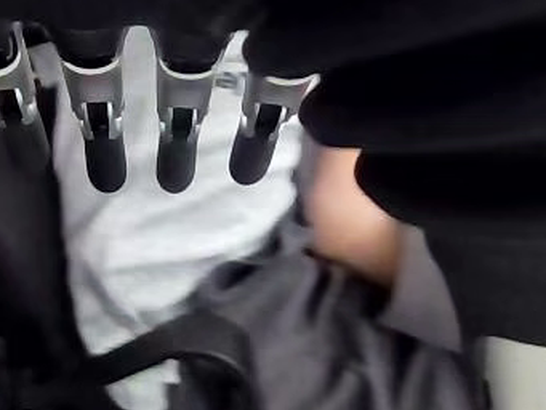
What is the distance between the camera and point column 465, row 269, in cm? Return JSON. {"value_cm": 13.7}
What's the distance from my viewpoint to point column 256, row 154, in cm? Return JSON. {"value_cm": 15.3}
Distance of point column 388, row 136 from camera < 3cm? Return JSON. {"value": false}
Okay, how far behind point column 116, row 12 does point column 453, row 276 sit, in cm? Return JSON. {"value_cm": 7.6}
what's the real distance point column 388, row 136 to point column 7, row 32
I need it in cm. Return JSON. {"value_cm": 6.7}
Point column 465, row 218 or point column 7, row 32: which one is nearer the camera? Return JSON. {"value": "point column 7, row 32"}
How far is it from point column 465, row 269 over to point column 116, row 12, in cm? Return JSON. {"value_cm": 11.0}
